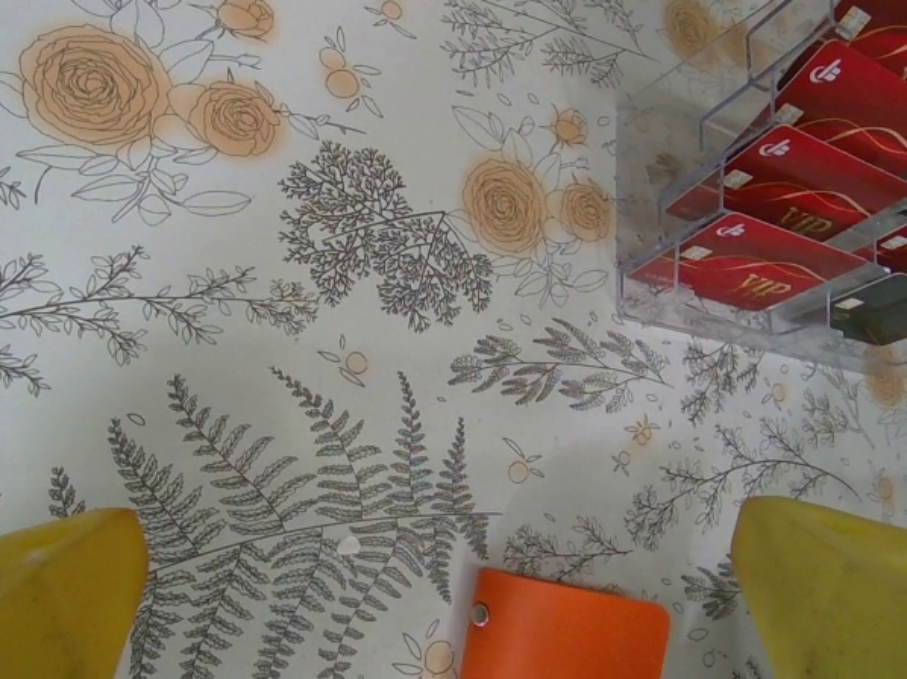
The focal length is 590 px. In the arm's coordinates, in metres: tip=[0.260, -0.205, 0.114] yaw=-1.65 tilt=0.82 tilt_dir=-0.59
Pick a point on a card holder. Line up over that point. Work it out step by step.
Card holder: at (534, 626)
Going straight down, the gripper lands at: (284, 499)
Gap right in the image ~ 0.077 m
Gap up in the image ~ -0.041 m
Image right, in the arm's axes = (cos(yaw), sin(yaw)) = (cos(-1.65), sin(-1.65)) = (-0.079, -0.997)
Image up, in the arm's axes = (-sin(yaw), cos(yaw)) = (0.997, -0.079)
Move = gap right * image right + gap up * image up = 0.077 * (-0.079, -0.997) + (-0.041) * (0.997, -0.079) = (-0.047, -0.074) m
Target = tip + move = (0.260, -0.205) + (-0.047, -0.074) = (0.213, -0.279) m
Distance to move = sqrt((-0.047)**2 + (-0.074)**2) = 0.088 m
Lined up to begin with (within 0.02 m)? 0.088 >= 0.02, so no
